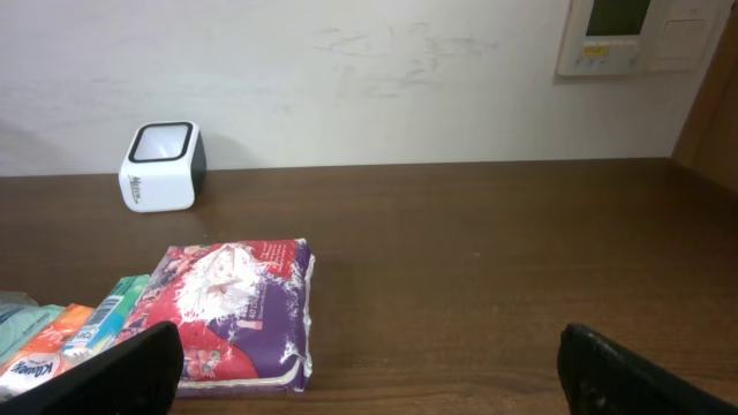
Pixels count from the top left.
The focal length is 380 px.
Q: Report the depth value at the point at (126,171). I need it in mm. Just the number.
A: 476
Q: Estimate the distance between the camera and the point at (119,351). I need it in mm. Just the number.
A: 76
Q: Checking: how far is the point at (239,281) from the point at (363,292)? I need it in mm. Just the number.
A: 123
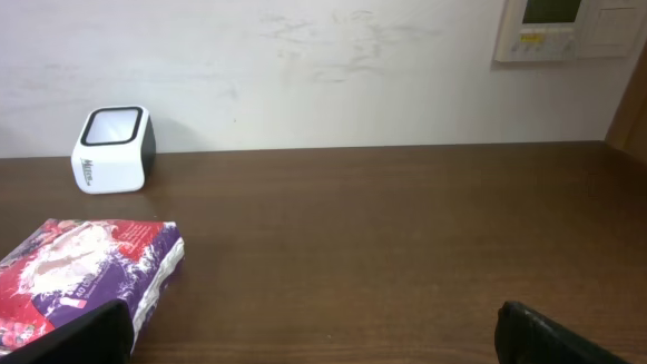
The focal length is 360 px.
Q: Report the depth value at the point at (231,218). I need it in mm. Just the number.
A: 440
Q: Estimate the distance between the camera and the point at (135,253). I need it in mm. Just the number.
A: 295
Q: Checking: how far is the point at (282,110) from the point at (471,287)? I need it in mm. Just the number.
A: 396
